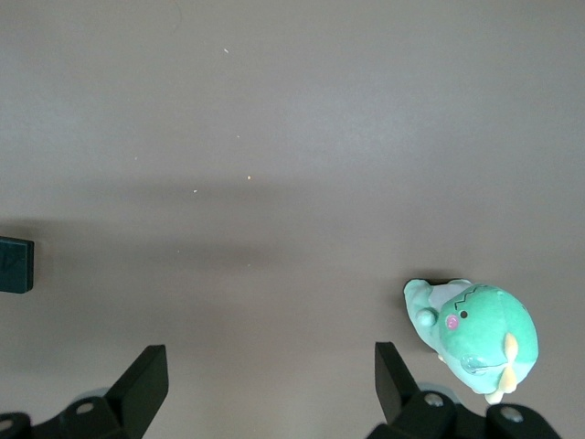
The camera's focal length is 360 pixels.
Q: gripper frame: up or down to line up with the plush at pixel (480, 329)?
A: Down.
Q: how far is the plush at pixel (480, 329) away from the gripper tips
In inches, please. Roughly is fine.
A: 12 in.
